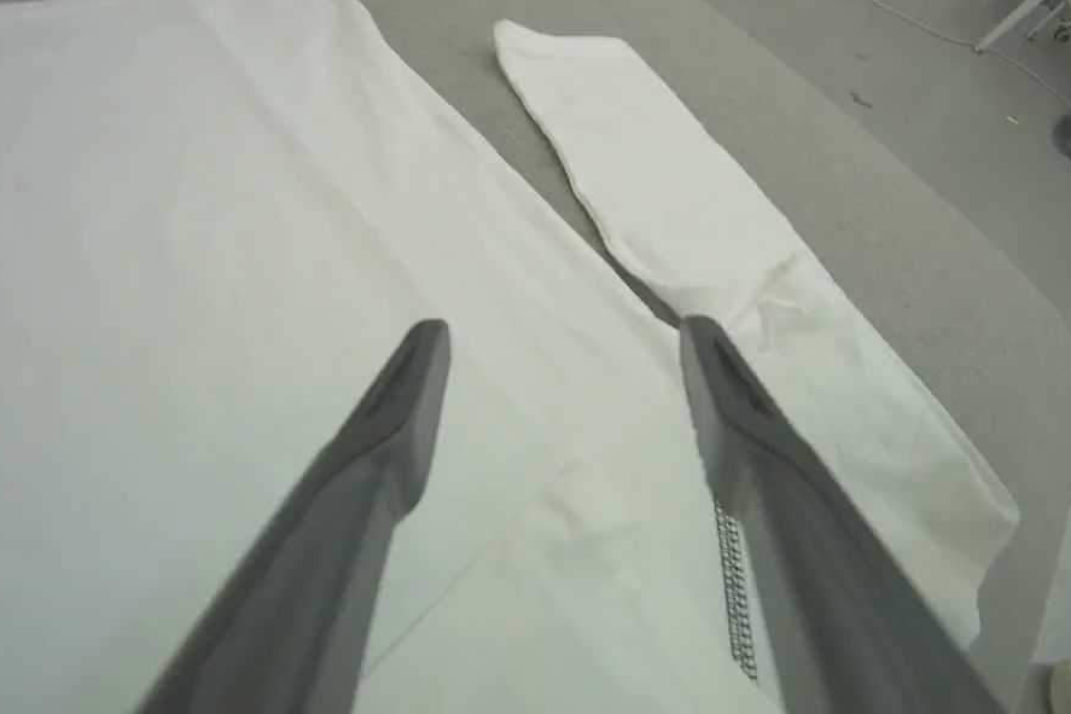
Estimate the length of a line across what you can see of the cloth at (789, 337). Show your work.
True size ≈ 33.5 cm
Endpoints: (507, 22), (990, 562)
Size in the image = √((990 - 507)² + (562 - 22)²) = 724 px
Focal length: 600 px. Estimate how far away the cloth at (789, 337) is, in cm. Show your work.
Depth = focal length · true size / size in the image = 600 · 33.5 / 724 = 27.8 cm
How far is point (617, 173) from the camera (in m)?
0.28
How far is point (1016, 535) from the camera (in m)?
0.23
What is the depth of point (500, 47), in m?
0.31
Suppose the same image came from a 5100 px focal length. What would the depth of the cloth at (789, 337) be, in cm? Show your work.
Depth = focal length · true size / size in the image = 5100 · 33.5 / 724 = 236.0 cm
